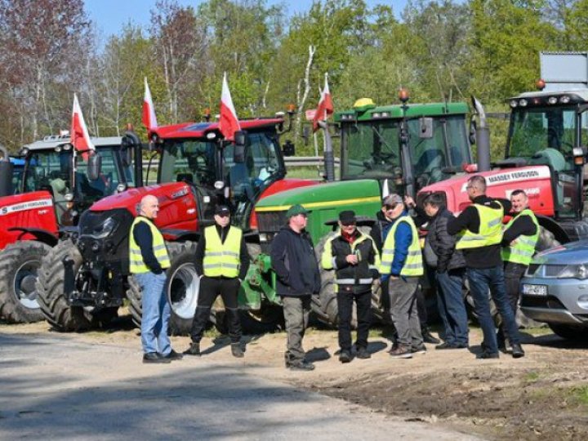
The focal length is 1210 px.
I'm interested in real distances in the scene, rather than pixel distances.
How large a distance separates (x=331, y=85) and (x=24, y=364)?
118 feet

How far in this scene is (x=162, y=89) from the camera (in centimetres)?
3975

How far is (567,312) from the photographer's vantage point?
43.7 ft

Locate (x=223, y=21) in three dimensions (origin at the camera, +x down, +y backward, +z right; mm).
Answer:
(-9867, -59969, -3505)

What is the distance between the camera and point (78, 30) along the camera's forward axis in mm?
41562

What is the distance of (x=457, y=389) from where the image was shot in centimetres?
1122

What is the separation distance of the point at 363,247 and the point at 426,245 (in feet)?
4.18

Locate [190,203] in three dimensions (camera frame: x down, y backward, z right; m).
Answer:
(-0.24, -17.55, -1.50)

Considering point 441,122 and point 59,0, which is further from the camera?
point 59,0

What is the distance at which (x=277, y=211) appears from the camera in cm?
1644

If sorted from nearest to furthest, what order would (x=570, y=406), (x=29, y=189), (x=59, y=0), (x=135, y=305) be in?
(x=570, y=406), (x=135, y=305), (x=29, y=189), (x=59, y=0)

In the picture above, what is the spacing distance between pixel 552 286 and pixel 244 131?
5736mm

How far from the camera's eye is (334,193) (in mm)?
16547

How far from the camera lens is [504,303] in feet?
42.7

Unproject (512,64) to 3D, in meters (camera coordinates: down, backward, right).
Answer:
(-5.32, -41.12, 7.43)

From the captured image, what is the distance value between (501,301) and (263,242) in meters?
4.67

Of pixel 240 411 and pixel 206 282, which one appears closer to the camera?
pixel 240 411

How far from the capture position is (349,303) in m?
13.7

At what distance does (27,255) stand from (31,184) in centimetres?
227

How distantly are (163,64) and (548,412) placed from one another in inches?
1326

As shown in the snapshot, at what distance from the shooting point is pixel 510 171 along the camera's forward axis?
1616 cm

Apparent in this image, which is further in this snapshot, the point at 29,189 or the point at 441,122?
the point at 29,189

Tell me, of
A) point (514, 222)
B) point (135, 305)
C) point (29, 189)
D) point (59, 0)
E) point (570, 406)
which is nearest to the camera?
point (570, 406)
